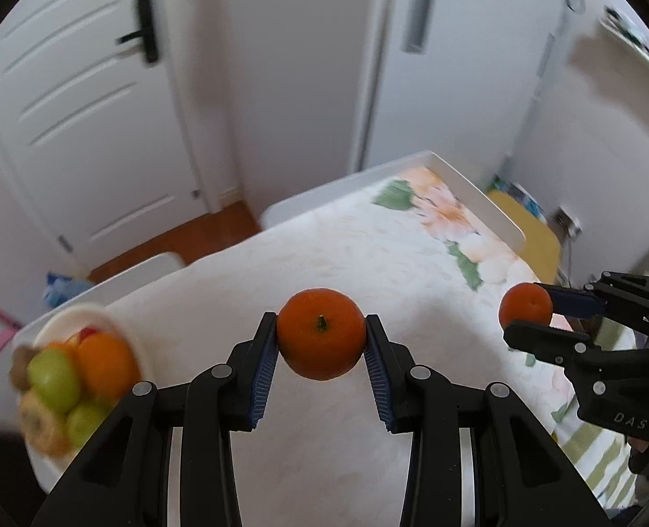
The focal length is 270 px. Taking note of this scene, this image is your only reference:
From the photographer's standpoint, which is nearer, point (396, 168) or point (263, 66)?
point (396, 168)

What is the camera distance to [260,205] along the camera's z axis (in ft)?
3.501

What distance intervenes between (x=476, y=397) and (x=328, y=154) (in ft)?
1.497

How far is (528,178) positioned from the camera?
103.8 cm

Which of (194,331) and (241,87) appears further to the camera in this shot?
(241,87)

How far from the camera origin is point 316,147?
0.484m

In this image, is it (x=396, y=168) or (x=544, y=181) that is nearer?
(x=396, y=168)

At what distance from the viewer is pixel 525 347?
0.123 metres

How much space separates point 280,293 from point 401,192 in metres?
0.216

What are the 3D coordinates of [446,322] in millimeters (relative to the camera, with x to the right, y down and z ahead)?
(127, 62, 258)

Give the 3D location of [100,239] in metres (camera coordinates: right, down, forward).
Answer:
(-1.064, -0.100, 0.965)

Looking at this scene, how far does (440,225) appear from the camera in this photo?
332 millimetres

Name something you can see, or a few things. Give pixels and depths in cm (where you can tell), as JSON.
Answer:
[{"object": "white door", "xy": [81, 114]}, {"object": "white bowl", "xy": [142, 355], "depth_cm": 18.6}, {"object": "flowered table", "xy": [368, 255], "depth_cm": 29.9}, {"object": "green stem", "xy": [322, 321], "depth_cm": 9.8}]

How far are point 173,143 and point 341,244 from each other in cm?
97.4

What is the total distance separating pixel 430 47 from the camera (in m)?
0.292

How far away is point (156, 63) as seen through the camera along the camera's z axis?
59.9 cm

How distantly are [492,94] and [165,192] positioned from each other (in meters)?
1.276

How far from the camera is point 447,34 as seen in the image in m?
0.280
